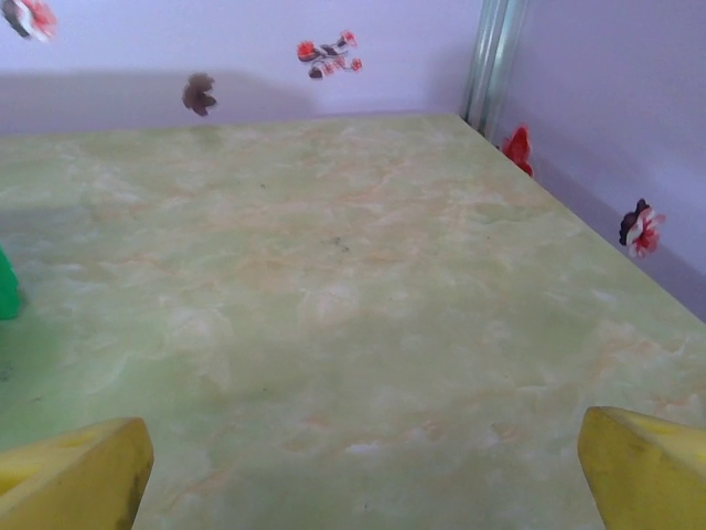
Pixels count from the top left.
Question: Which sits in front relative to the camera, point (685, 152) or point (383, 127)? Answer in JSON.
Answer: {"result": "point (685, 152)"}

Question: Measure how far point (685, 152) and point (526, 428) are from each other. In millimeters, please. Answer in JSON.
Answer: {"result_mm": 253}

Question: Guess how far point (329, 159) is from the lens. In millimeters, please. Answer in JSON.
Answer: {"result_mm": 379}

Question: Is point (521, 181) less than 880mm from the camera? Answer in JSON.
Answer: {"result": true}

Question: Check if point (526, 428) is closer to camera than point (134, 464). Answer in JSON.
Answer: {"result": false}

Question: Point (329, 159) from point (521, 181), distance? In millimeters, please. Answer in JSON.
Answer: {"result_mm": 167}

Question: If I'm looking through this camera, how far away is point (238, 276)? In millimeters, please. Answer in JSON.
Answer: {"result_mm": 252}

